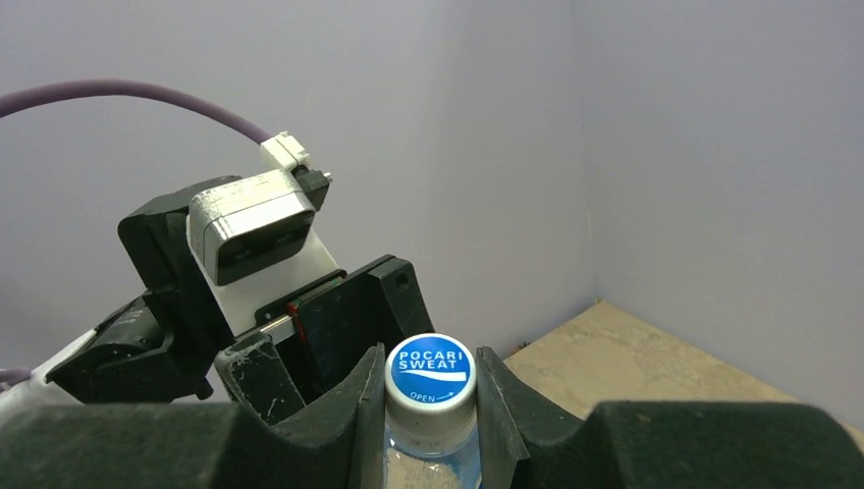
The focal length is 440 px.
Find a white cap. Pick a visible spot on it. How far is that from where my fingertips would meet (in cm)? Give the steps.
Where the fingertips would meet: at (432, 358), depth ~ 14.6 cm
White cap: at (430, 376), depth ~ 12.1 cm
Forward = object depth - fingertip depth = 12.1 - 14.6 = -2.5 cm
Right of the fingertips ~ 0.0 cm
Down from the fingertips ~ -0.1 cm
Total distance = sqrt(forward**2 + right**2 + down**2) = sqrt((-2.5)**2 + 0.0**2 + (-0.1)**2) = 2.5 cm
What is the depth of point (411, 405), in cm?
11.4
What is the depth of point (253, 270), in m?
0.20
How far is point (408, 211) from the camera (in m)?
0.73
